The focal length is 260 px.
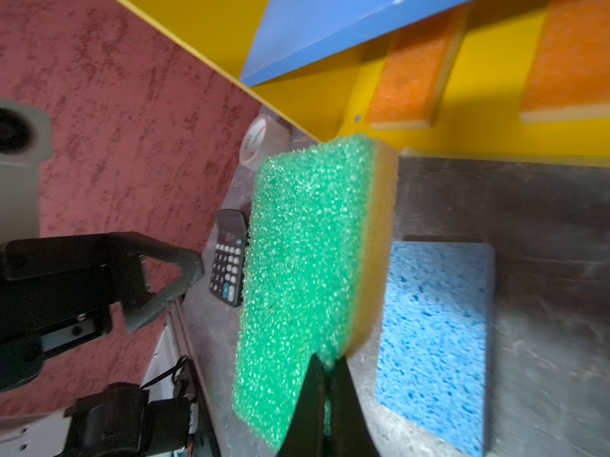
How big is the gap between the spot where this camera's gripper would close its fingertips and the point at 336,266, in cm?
3.7

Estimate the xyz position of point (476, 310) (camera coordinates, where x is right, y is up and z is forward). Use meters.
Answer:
(0.112, -0.050, 0.160)

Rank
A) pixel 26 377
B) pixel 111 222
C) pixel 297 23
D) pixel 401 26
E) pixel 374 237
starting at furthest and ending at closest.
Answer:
1. pixel 111 222
2. pixel 297 23
3. pixel 26 377
4. pixel 401 26
5. pixel 374 237

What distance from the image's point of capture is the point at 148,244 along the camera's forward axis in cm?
18.0

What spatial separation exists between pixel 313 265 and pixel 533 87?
18.3 cm

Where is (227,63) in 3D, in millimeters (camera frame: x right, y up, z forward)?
(-72, 146, 244)

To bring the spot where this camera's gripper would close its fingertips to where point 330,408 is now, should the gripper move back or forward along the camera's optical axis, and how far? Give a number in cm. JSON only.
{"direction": "back", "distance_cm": 1.8}

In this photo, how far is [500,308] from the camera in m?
0.16

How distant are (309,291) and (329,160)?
4.7 centimetres

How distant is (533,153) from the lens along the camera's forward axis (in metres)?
0.16

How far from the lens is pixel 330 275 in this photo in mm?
90

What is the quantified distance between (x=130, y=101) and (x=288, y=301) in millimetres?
598

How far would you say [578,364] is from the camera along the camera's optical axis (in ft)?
0.42

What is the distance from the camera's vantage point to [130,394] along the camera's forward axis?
1.163 ft

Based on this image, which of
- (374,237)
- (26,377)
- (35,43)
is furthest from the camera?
(35,43)

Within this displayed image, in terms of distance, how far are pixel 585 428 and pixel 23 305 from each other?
0.30 m

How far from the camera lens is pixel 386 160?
0.09 metres

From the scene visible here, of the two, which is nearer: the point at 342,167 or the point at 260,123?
the point at 342,167

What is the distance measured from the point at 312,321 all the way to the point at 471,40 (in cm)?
26.3

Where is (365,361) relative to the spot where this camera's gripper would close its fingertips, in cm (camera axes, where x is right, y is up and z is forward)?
(4.9, -6.3, 13.4)

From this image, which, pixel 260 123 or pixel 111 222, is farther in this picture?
pixel 111 222

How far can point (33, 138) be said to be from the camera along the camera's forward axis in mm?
156

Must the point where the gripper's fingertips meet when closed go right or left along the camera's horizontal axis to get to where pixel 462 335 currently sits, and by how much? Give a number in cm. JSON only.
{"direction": "right", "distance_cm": 9.8}

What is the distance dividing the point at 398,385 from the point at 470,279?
0.294 ft

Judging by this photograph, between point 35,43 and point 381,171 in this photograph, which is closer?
point 381,171

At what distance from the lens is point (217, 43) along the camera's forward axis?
0.774ft

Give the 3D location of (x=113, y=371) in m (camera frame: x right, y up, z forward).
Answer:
(-0.450, -0.317, 0.652)
